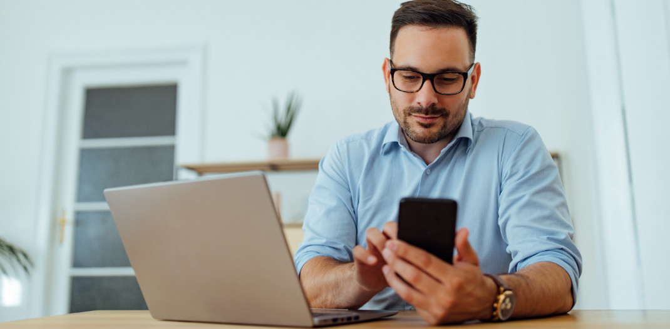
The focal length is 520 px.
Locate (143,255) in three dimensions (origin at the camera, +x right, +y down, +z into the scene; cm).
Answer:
(-32, 15, 87)

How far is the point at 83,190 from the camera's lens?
348cm

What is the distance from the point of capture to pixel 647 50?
6.64ft

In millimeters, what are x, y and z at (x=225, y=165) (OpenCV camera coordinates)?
(-634, 5, 3035)

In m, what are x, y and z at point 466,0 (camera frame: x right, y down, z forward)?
(0.80, -0.99, 3.16)

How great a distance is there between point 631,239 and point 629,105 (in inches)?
22.6

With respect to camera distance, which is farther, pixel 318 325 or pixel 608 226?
pixel 608 226

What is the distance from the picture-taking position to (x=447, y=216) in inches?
26.8

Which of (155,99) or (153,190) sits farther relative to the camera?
(155,99)

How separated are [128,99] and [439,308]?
3.27m

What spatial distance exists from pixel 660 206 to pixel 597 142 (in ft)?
1.91

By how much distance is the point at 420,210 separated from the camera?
68 centimetres

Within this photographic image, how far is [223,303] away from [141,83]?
3055mm

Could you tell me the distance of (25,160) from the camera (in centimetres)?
349

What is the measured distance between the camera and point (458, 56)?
4.14 feet

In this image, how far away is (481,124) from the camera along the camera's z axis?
4.53 feet

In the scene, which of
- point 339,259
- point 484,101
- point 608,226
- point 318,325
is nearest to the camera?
point 318,325

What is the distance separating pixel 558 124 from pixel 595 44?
1.76 feet

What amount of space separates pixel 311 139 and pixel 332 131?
14 centimetres

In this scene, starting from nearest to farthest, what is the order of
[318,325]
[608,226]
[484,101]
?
[318,325] → [608,226] → [484,101]

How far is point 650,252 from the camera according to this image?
6.77ft

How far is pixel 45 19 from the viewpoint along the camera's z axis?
3.65m

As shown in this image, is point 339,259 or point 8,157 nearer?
point 339,259
